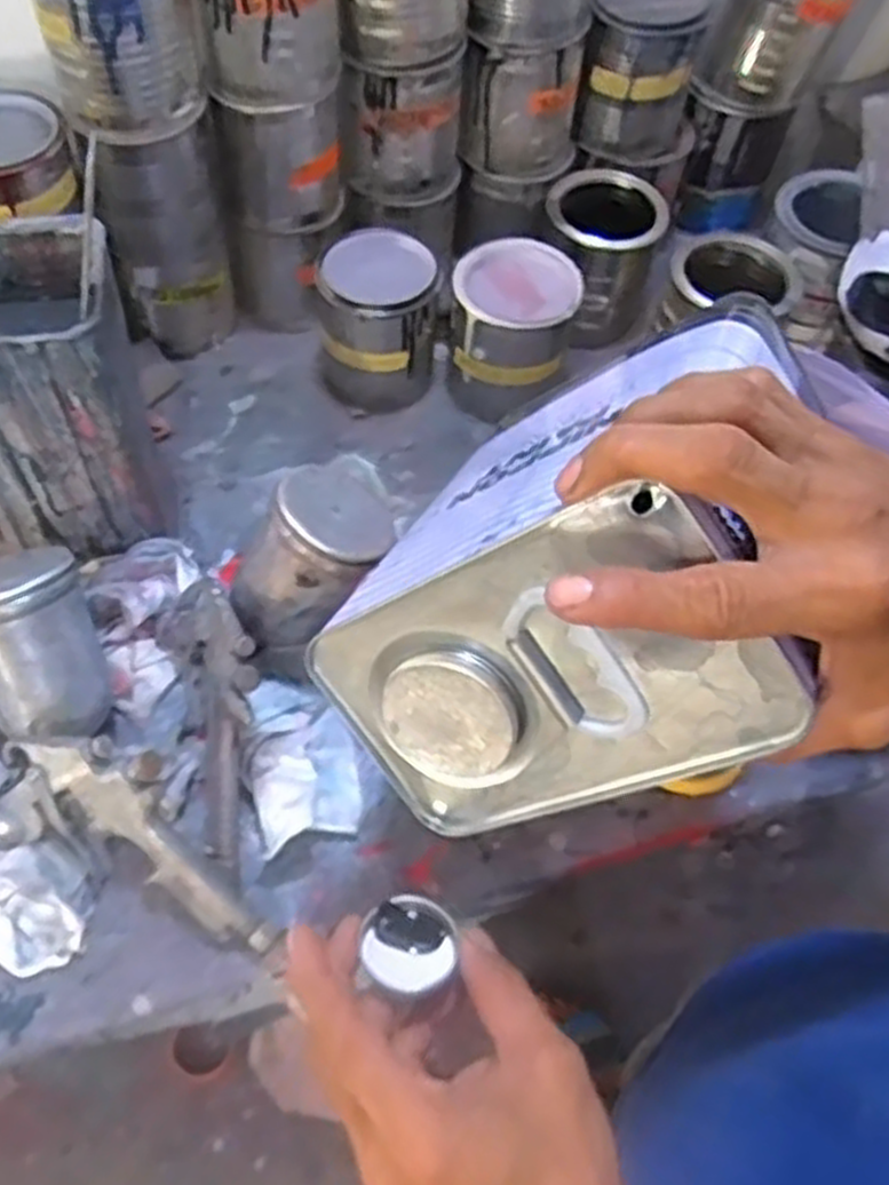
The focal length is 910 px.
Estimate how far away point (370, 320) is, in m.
0.722
